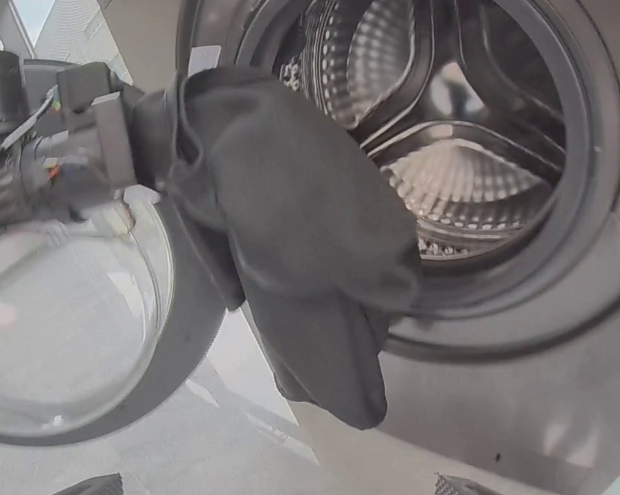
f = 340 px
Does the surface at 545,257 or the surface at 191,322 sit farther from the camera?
The surface at 191,322, by depth.
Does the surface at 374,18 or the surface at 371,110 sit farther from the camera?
The surface at 371,110, by depth.
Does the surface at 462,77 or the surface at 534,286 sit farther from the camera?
The surface at 462,77, by depth.
